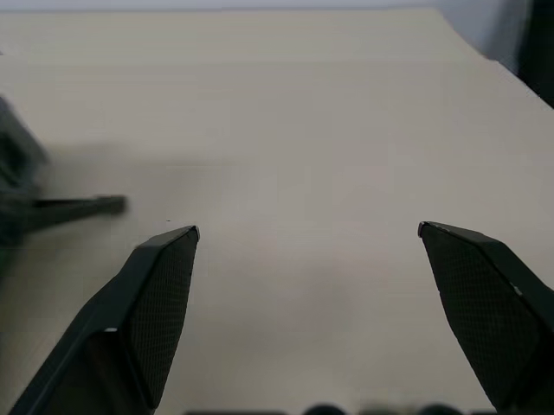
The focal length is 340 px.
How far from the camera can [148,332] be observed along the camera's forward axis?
67 mm

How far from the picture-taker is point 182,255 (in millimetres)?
89

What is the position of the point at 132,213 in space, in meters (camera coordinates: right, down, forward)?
(-0.091, 0.004, 0.221)

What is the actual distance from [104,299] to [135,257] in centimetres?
1.3

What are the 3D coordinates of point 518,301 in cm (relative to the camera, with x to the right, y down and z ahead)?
(4.6, 1.8, 6.3)

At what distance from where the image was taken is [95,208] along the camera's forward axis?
0.682 ft

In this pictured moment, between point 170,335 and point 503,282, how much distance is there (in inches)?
2.83

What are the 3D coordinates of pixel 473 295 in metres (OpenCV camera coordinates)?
(0.045, 0.020, 0.076)

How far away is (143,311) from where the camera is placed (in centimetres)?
6.5

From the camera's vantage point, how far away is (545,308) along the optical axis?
61mm

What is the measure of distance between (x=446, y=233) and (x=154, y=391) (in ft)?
0.257

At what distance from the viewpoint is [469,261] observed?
78 millimetres

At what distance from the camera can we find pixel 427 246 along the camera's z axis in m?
0.100

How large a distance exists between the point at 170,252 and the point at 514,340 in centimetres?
7.3

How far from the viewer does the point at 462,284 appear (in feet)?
0.265

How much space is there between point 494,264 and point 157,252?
0.235ft

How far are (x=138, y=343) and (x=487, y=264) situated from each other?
0.236 ft

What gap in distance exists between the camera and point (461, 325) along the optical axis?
8.2 centimetres
